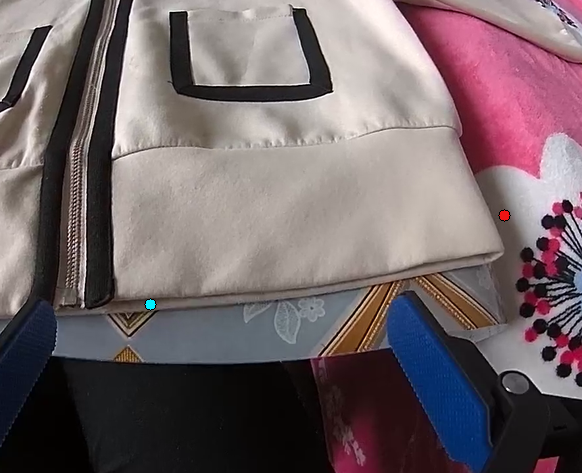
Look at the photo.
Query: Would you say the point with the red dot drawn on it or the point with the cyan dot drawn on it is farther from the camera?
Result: The point with the red dot drawn on it
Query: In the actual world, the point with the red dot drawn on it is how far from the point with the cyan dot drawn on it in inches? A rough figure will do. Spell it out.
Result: Nine inches
